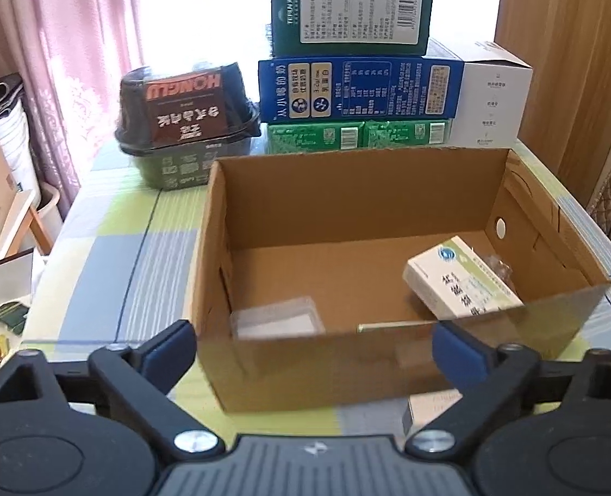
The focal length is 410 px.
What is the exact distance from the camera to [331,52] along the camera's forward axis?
0.456 m

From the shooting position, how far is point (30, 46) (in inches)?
43.15

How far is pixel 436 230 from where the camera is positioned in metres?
0.487

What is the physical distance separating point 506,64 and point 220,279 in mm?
495

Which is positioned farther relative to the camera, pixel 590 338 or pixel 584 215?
pixel 584 215

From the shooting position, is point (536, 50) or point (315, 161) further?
point (536, 50)

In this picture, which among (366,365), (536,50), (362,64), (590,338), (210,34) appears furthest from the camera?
(210,34)

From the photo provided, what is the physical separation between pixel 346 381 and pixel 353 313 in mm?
120

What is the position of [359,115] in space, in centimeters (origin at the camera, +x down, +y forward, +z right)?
(-17.6, 51.9, 7.2)

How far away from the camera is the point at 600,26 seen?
0.622 metres

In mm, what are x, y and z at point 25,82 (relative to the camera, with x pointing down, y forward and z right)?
(-609, 1173, -1074)

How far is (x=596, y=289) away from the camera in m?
0.262

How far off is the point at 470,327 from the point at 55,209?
1644mm

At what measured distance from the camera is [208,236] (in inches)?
12.47

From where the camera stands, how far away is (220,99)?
0.491m

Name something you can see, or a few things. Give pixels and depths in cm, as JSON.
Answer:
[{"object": "box", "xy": [399, 359], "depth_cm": 28.2}]

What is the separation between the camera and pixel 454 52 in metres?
0.506

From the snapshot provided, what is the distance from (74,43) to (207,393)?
4.739 ft
